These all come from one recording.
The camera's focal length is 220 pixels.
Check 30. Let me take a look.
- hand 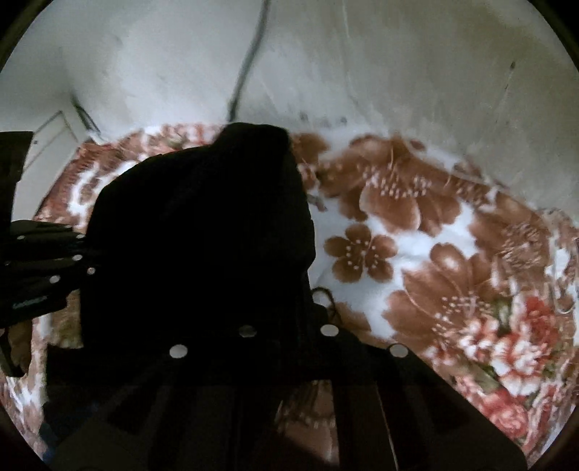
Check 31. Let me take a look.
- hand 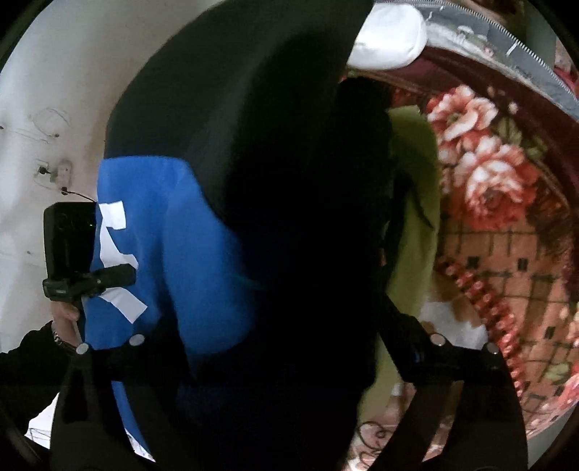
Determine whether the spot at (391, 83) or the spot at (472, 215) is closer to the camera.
Pretty sure it's the spot at (472, 215).
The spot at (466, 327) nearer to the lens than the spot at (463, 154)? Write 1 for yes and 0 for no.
1
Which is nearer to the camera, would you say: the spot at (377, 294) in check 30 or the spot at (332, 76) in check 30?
That's the spot at (377, 294) in check 30.
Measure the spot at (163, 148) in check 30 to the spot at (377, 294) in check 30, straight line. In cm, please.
Best guess: 45.7 cm.
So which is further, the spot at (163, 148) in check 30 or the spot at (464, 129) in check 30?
The spot at (163, 148) in check 30.
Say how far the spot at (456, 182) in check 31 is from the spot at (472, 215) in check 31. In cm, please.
Close to 4.0 cm.
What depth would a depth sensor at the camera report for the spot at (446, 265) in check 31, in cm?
18.6 cm or so.
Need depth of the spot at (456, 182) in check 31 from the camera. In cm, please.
18.5 cm or so.
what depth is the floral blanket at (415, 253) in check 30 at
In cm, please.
23.6 cm.
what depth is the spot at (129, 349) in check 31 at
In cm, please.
Looks like 5.7 cm.
